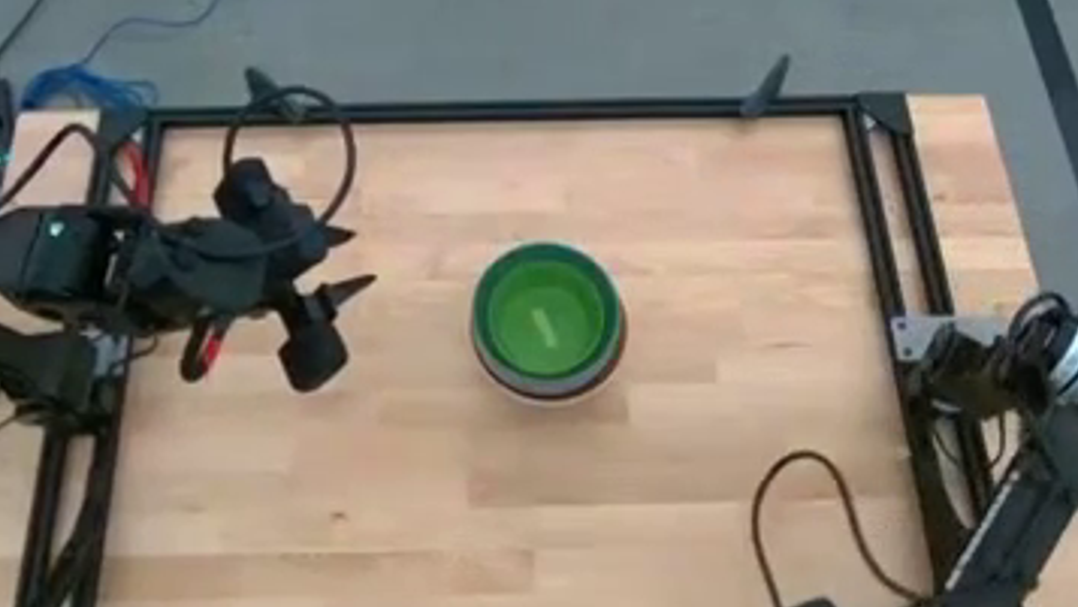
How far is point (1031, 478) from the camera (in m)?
0.60
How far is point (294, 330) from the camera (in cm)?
73.1
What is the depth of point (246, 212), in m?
0.70
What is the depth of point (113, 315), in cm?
63.5
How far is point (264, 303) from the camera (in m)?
0.73
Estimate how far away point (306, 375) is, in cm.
73.1
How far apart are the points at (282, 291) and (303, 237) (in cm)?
5.4
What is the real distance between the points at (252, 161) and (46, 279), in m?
0.19
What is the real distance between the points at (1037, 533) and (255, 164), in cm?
60.7
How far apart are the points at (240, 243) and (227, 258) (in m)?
0.01
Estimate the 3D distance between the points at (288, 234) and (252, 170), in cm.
9.9
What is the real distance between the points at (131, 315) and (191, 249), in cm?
9.7
